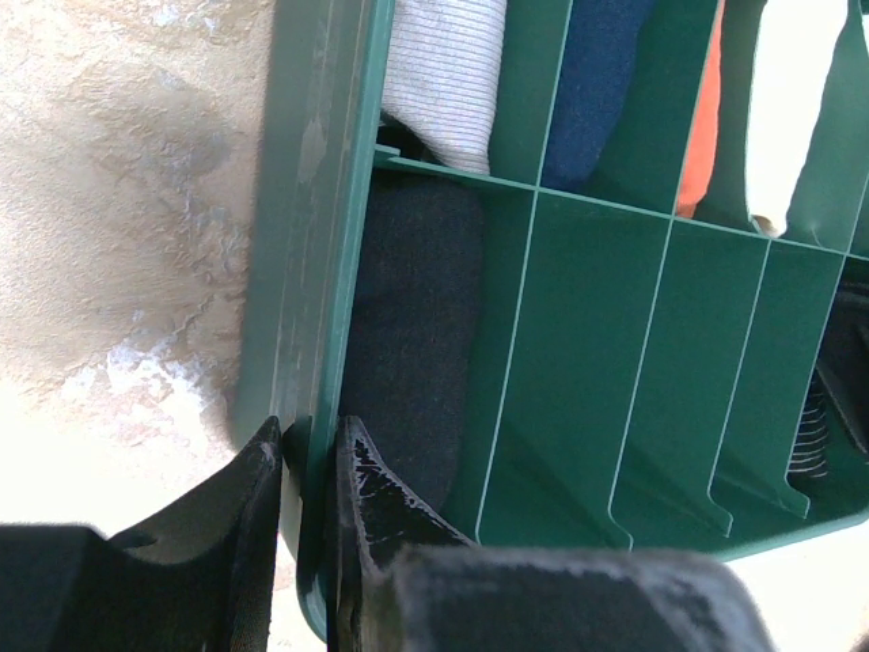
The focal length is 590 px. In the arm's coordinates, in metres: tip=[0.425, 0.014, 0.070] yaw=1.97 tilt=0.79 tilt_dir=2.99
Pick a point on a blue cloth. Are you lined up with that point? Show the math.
Blue cloth: pixel (587, 41)
Spot straight below the gripper: (257, 384)
Error right in the picture ≈ 0.085 m
Error up in the picture ≈ 0.104 m
Picture right, in the arm's axes = (cos(yaw), sin(yaw)) = (cos(1.97), sin(1.97)) = (-0.389, 0.921)
Picture up, in the arm's axes = (-sin(yaw), cos(yaw)) = (-0.921, -0.389)
Move = error right × picture right + error up × picture up = 0.085 × (-0.389, 0.921) + 0.104 × (-0.921, -0.389) = (-0.129, 0.038) m
New position = tip + move = (0.425, 0.014) + (-0.129, 0.038) = (0.296, 0.052) m
Length of the move = √((-0.129)² + 0.038²) = 0.134 m
Lined up (within 0.02 m)? 0.134 ≥ 0.02, so no
